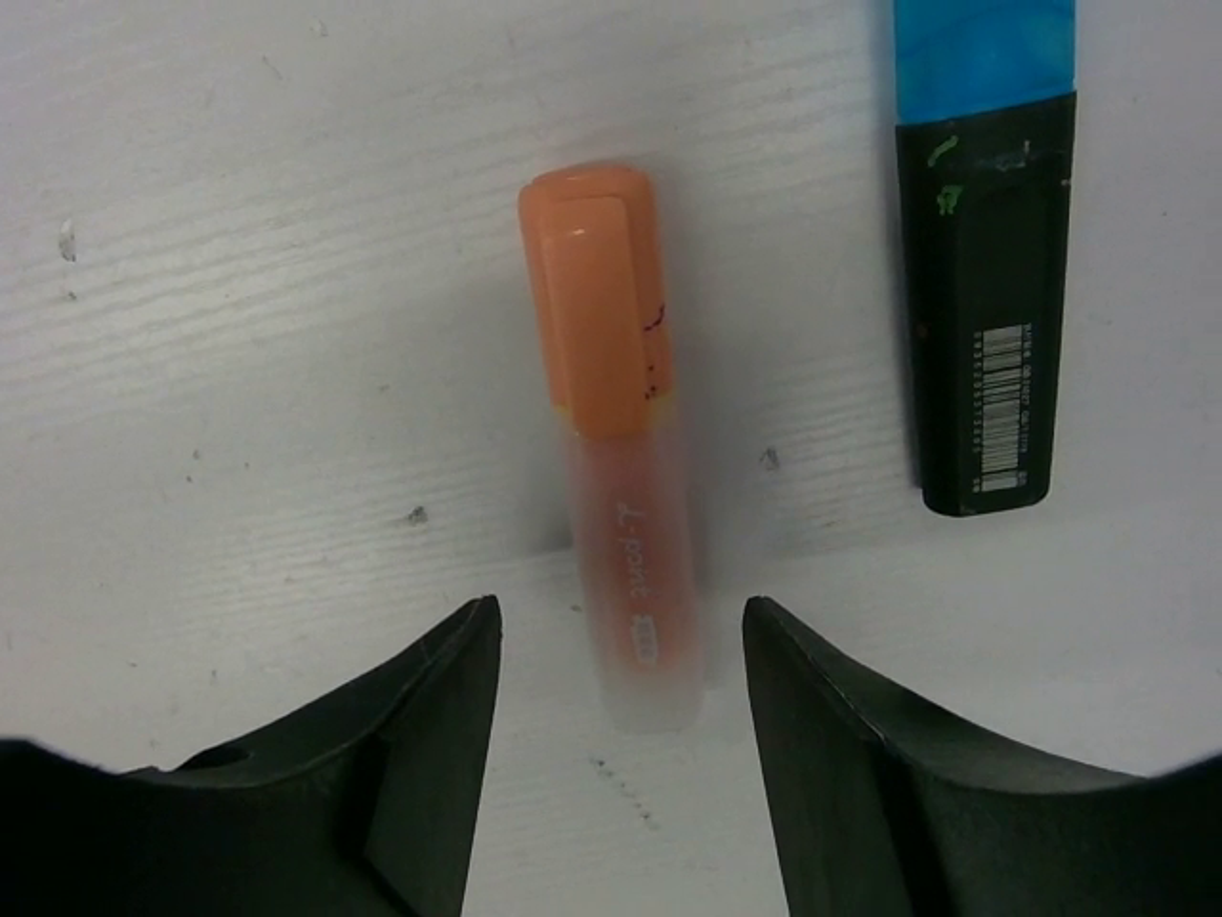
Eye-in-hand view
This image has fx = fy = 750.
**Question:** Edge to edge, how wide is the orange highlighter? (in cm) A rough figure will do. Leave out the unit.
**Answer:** 2

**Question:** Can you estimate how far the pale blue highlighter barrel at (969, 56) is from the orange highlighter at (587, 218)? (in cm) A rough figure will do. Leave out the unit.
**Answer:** 6

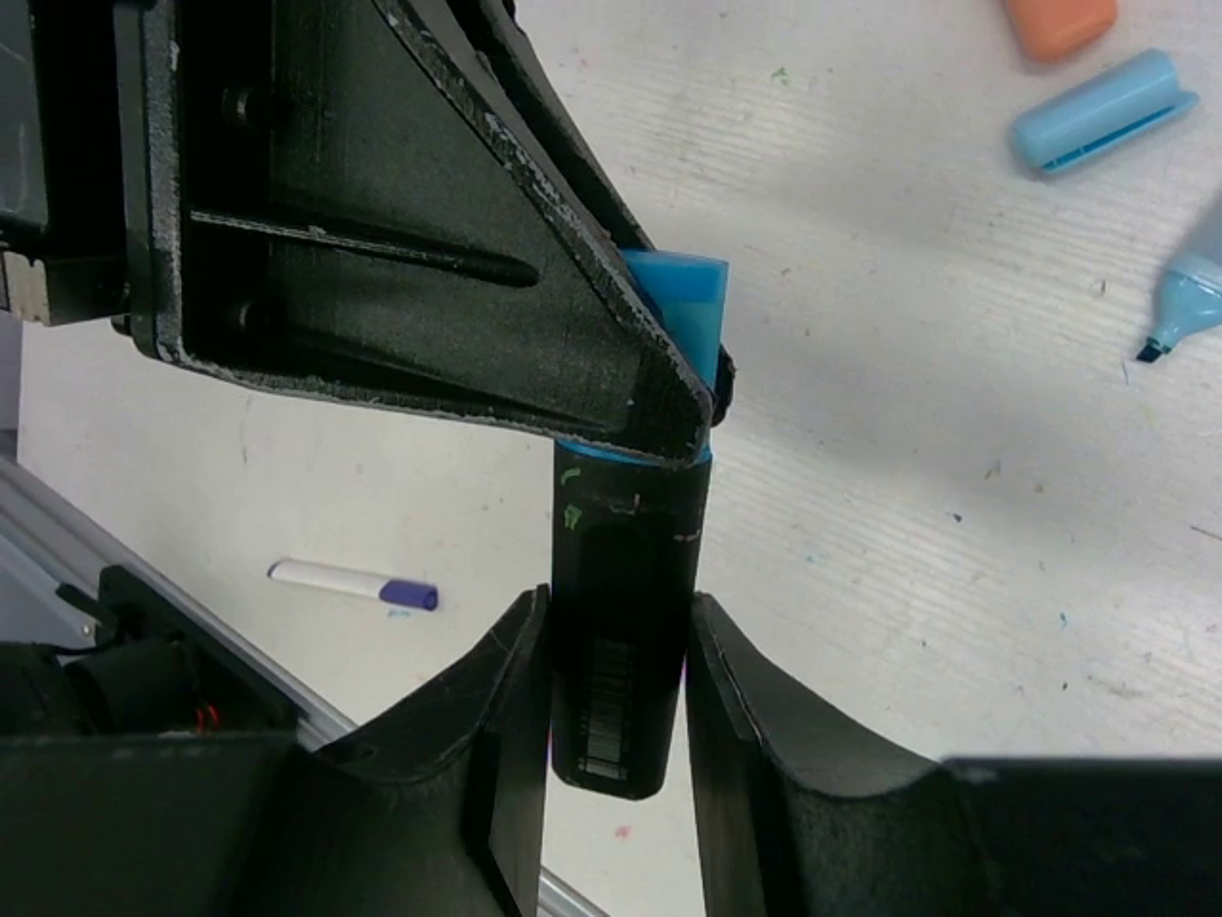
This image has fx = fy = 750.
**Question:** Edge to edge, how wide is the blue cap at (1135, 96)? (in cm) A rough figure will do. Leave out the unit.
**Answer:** 2

